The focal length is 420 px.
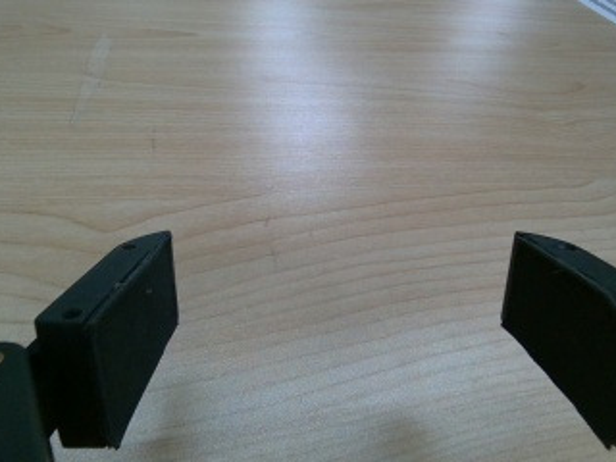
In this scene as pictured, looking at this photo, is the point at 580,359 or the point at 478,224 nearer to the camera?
the point at 580,359

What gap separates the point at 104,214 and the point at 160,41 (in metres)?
0.141

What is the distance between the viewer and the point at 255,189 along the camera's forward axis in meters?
0.170

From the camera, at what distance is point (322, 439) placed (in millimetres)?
111

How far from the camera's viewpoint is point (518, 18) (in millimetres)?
350

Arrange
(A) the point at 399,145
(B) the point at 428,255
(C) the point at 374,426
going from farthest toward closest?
(A) the point at 399,145
(B) the point at 428,255
(C) the point at 374,426

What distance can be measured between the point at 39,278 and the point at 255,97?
133 millimetres

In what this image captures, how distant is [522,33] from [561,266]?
320 millimetres

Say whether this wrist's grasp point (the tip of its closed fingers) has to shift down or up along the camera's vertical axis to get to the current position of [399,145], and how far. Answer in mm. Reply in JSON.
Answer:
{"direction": "up", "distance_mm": 49}

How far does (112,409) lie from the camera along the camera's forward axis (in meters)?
0.067

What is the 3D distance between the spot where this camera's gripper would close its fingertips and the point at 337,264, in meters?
0.037

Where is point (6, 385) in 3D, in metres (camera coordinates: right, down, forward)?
(-0.040, 0.020, 0.054)

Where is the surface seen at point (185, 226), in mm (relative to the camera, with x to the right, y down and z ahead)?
(-45, -2, 153)

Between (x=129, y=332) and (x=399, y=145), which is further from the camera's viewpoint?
(x=399, y=145)

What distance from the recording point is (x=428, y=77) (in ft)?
0.839

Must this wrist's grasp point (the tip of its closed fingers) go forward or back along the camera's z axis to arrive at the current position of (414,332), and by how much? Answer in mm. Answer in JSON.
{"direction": "forward", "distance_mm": 22}

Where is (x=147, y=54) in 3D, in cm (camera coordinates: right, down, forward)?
(-9.0, -9.9, 23.2)

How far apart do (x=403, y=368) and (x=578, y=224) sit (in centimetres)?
11.3

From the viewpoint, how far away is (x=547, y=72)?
284 mm

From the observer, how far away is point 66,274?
0.438ft

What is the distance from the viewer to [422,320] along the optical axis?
0.139m

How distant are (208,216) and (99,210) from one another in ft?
0.131

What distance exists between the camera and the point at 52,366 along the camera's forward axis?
63mm

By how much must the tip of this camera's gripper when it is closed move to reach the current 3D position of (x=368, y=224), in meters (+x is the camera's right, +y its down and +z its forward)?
(0.015, -0.010, 0.052)

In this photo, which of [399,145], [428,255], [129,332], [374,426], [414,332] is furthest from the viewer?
[399,145]

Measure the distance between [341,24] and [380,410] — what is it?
265mm
